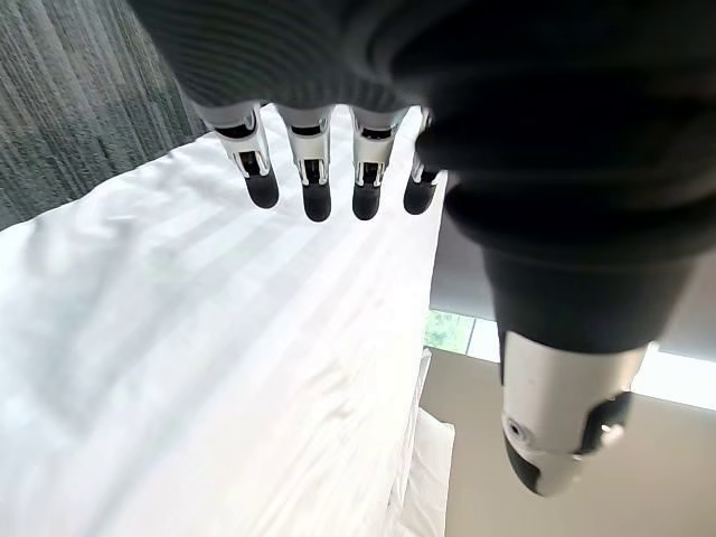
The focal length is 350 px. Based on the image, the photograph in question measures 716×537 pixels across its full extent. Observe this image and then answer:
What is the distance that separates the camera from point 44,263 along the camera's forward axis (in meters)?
0.233

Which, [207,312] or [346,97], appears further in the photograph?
[207,312]

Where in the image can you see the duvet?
[201,368]

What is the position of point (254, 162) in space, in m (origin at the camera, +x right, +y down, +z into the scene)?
(-0.046, -0.053, 0.148)

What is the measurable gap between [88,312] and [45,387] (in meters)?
0.052

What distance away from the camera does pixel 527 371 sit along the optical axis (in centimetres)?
7.8

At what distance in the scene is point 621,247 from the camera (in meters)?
0.057

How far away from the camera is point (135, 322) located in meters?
0.217

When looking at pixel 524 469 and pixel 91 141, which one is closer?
pixel 524 469

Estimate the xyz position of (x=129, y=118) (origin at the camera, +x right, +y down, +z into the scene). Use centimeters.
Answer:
(-41.5, -30.2, 62.1)

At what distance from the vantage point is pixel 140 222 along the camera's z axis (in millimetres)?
277

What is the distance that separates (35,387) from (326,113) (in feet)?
0.643

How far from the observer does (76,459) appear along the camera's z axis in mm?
162

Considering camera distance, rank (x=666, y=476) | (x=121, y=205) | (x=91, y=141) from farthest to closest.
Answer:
(x=666, y=476) > (x=91, y=141) > (x=121, y=205)

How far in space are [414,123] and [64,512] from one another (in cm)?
61.0

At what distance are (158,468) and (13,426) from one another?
0.221ft

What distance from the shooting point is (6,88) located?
0.455 metres

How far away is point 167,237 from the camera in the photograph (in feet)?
0.887
